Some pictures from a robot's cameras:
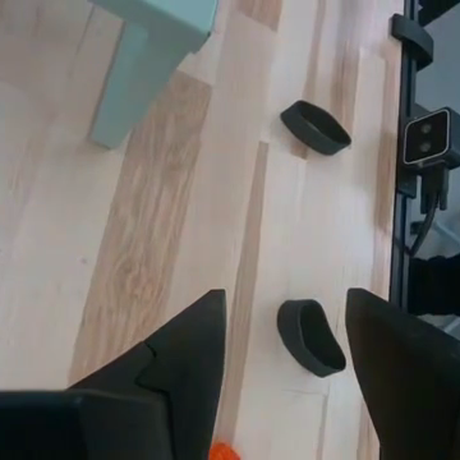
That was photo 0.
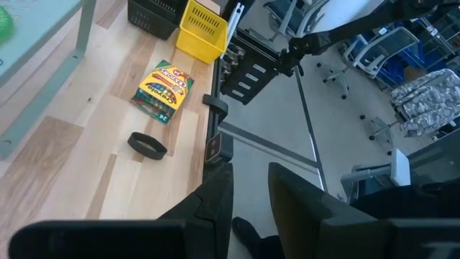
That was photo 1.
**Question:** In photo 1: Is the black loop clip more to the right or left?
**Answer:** left

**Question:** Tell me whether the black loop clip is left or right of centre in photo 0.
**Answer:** right

